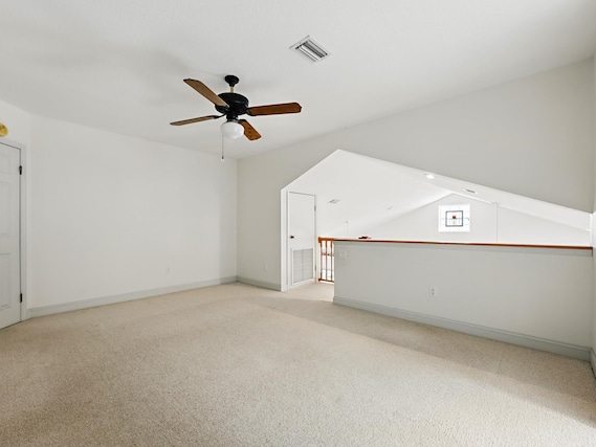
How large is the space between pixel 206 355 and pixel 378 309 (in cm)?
235

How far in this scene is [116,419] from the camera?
1.72 meters

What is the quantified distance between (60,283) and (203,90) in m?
3.49

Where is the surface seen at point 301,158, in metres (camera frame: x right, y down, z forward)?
(0.04, -1.09, 4.87)

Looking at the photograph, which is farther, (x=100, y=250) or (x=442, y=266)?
(x=100, y=250)

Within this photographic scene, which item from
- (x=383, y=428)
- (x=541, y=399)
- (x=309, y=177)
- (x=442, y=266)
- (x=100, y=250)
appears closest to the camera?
(x=383, y=428)

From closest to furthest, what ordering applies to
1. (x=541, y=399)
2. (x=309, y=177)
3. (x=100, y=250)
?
1. (x=541, y=399)
2. (x=100, y=250)
3. (x=309, y=177)

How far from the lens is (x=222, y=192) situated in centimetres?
578

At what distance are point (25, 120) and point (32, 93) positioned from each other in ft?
2.56

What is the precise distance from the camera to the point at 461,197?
333 inches

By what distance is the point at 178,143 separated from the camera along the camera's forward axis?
487 cm

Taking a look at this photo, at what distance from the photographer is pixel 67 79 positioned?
2.67m

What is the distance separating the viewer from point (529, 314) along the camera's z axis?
293cm

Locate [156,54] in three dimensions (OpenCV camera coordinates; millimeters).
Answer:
(-1158, -1375, 2315)

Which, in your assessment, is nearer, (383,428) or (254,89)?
(383,428)

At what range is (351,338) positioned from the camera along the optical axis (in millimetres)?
3079

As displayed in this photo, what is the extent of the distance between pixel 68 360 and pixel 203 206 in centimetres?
337

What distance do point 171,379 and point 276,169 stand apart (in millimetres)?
3846

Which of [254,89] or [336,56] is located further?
[254,89]

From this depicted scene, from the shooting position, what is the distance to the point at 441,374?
7.81 feet

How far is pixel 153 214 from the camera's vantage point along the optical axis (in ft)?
15.6

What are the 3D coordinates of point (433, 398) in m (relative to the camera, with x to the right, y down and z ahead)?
(0.92, 1.20, 2.05)

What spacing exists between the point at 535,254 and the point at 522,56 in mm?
1795
